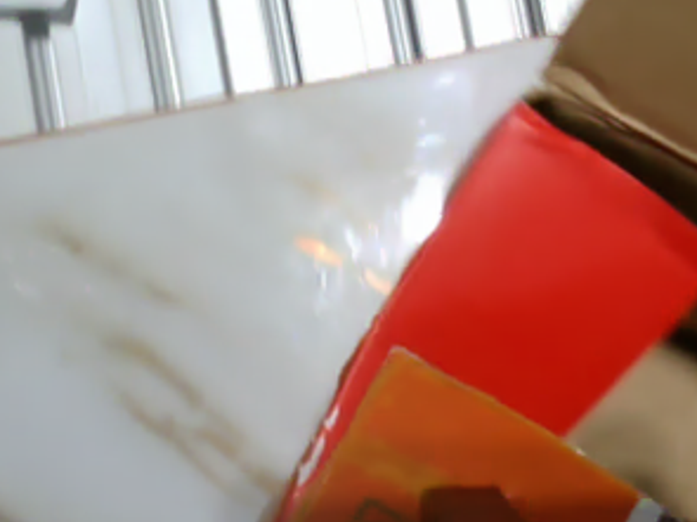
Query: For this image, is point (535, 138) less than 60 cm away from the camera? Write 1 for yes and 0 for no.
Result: 1
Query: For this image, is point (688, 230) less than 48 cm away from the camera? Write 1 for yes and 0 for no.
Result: 1
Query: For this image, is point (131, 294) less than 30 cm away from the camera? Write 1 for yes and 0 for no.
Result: 0
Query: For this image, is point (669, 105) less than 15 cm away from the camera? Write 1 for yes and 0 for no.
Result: 0
